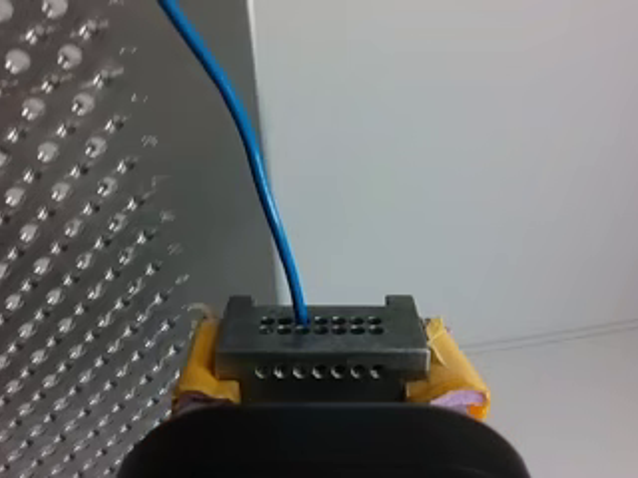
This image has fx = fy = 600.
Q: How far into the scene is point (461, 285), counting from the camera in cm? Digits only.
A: 128.5
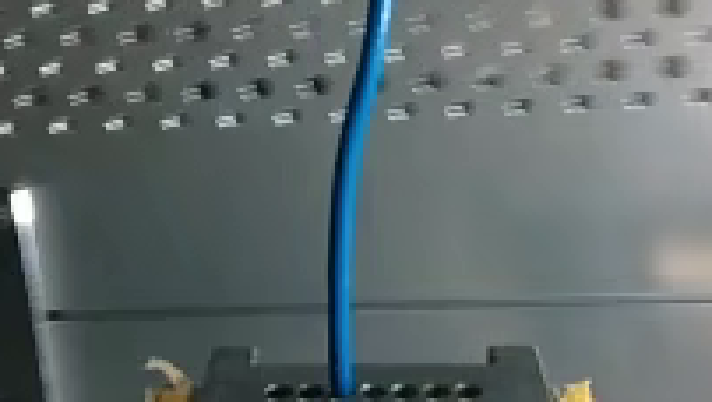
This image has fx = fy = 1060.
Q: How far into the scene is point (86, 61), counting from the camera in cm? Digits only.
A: 37.2
